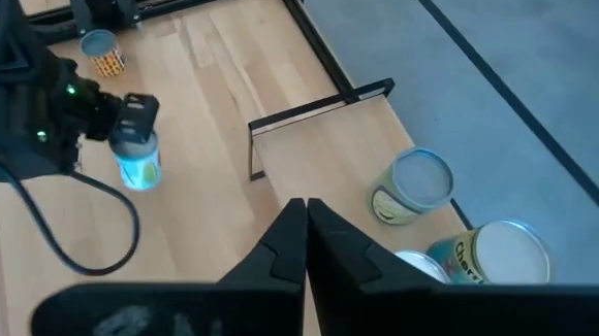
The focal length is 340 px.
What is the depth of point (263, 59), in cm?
67.1
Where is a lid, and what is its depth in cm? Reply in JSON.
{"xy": [510, 249], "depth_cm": 28.8}
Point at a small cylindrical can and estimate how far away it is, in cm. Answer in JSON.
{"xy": [99, 47], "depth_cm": 60.4}
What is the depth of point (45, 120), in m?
0.282
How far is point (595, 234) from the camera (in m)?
1.416
